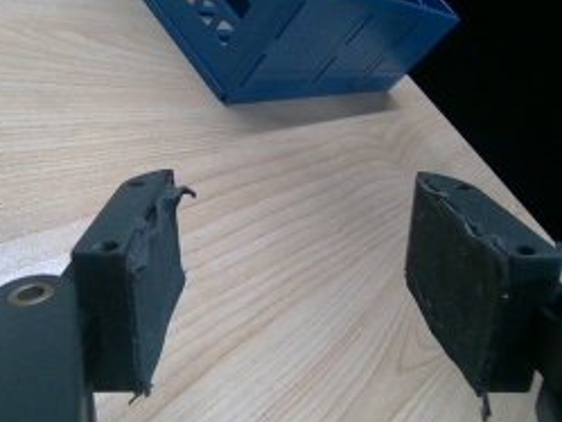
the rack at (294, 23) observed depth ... 26.6 cm.
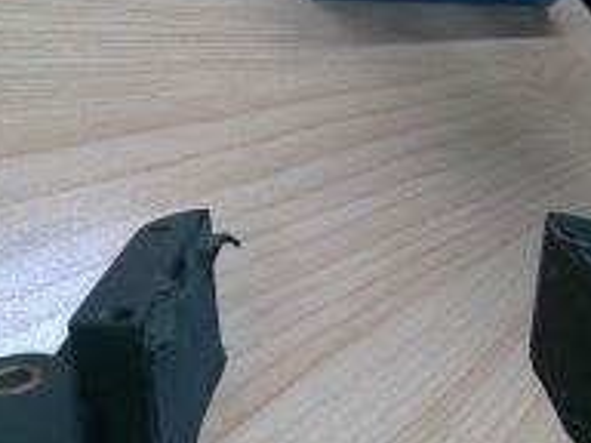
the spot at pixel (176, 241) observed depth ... 9.6 cm.
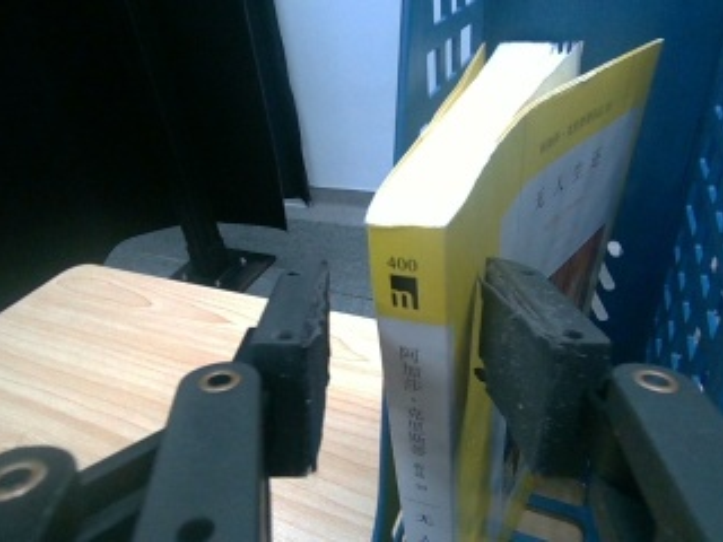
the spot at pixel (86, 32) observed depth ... 128.5 cm.
